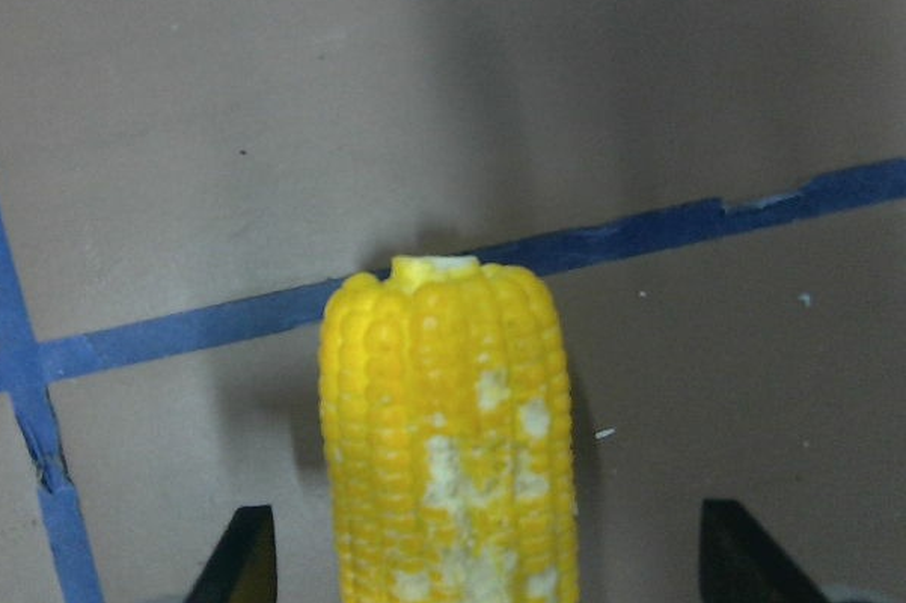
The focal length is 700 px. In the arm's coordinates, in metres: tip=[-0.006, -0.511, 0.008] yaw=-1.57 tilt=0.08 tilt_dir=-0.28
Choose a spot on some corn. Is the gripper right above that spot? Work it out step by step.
Corn: pixel (445, 406)
Where the gripper would land: (481, 520)
Offset right in the picture ≈ -0.009 m
Offset up in the picture ≈ 0.035 m
Picture right, in the arm's axes = (cos(yaw), sin(yaw)) = (cos(-1.57), sin(-1.57)) = (0.001, -1.000)
Picture up, in the arm's axes = (-sin(yaw), cos(yaw)) = (1.000, 0.001)
Move = offset right · picture right + offset up · picture up = -0.009 · (0.001, -1.000) + 0.035 · (1.000, 0.001) = (0.035, 0.009) m
Target = tip + move = (-0.006, -0.511) + (0.035, 0.009) = (0.029, -0.502) m
Distance to move = √(0.035² + 0.009²) = 0.036 m
Lined up (within 0.02 m)? 0.036 ≥ 0.02, so no
